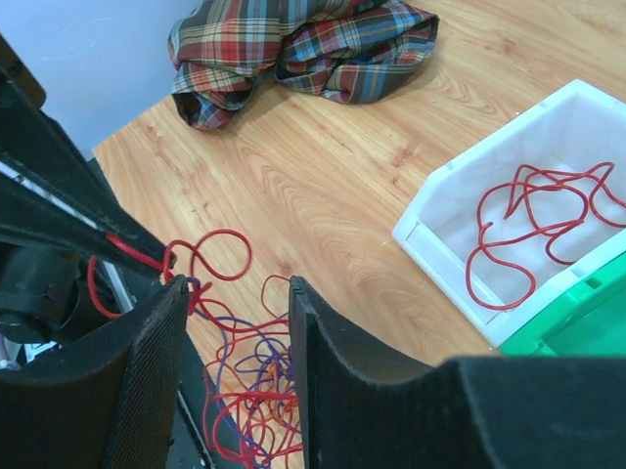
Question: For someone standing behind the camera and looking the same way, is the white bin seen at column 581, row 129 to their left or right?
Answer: right

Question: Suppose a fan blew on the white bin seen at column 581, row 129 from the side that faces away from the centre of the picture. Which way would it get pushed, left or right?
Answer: left

